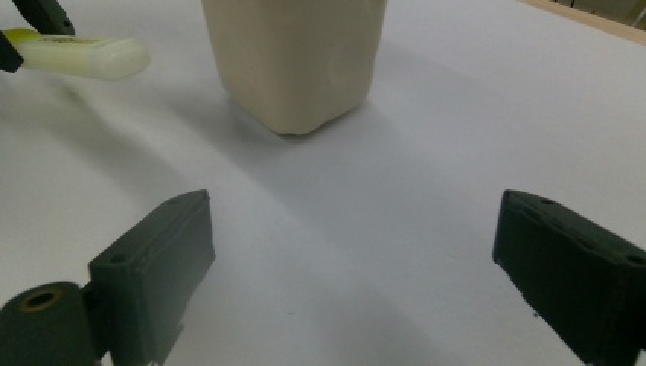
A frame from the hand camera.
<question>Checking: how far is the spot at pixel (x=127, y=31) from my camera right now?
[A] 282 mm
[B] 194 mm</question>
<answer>[A] 282 mm</answer>
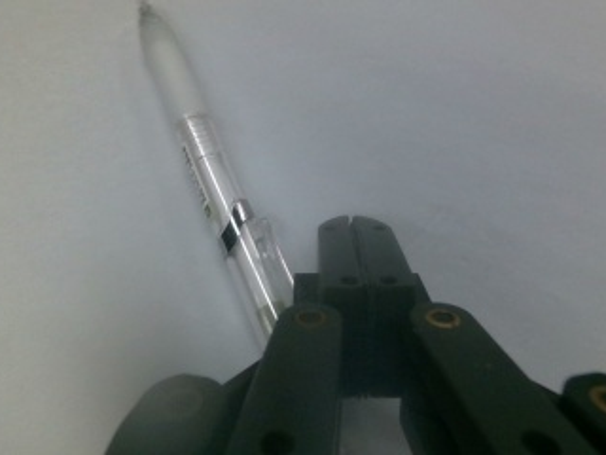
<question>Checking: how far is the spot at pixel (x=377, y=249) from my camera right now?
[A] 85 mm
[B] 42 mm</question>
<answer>[A] 85 mm</answer>
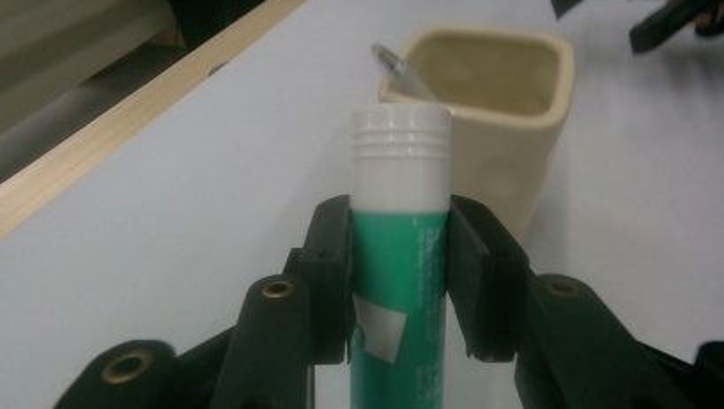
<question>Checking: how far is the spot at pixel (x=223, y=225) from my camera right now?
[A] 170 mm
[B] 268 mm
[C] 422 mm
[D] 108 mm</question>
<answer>[B] 268 mm</answer>
